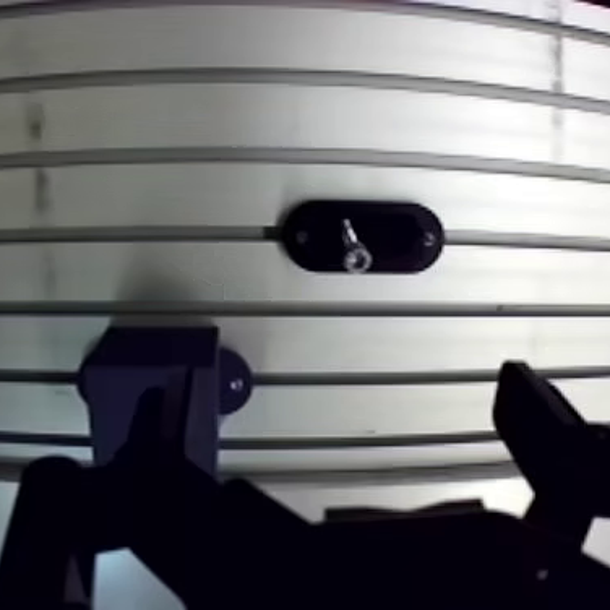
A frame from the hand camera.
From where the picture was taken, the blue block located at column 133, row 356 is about 36.0 cm away.
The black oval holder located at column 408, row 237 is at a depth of 38.2 cm.
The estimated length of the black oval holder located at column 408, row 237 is 10.9 cm.
